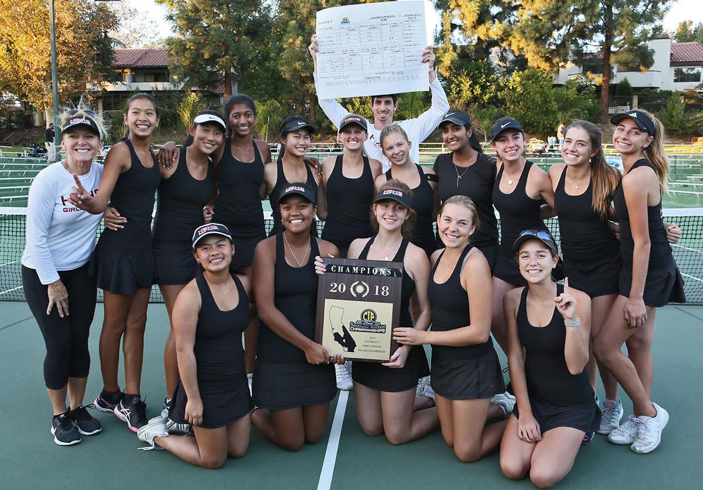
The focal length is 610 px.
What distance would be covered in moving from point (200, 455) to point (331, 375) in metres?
0.96

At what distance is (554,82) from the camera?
1597 inches

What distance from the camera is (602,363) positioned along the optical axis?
13.1 feet

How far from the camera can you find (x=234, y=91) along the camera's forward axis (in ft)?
127

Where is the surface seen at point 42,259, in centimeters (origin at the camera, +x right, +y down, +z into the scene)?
(-191, 9, 378)

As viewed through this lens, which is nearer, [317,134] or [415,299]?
[415,299]

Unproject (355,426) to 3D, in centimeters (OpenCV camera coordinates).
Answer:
(3, 127, 427)

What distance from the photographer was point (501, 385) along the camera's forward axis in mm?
3885

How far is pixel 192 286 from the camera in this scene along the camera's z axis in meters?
3.66

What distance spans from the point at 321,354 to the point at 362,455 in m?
0.68

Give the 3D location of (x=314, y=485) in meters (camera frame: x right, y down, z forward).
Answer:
(-0.21, 1.38, 3.50)

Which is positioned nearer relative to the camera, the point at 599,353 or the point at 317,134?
the point at 599,353

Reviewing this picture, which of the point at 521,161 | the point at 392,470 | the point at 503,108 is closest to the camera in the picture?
the point at 392,470

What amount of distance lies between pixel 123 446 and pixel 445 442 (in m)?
2.09

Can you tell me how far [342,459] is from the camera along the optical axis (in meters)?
3.79

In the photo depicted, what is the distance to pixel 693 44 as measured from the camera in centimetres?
5116

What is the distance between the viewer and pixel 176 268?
4.25 meters

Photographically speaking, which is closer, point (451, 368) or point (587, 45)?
point (451, 368)

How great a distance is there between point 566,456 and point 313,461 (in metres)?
1.50

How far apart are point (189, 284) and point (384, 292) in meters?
1.19

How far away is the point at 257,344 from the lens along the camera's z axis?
412 cm

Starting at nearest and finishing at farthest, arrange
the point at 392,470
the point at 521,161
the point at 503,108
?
the point at 392,470 < the point at 521,161 < the point at 503,108

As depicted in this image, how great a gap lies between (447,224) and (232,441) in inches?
74.4
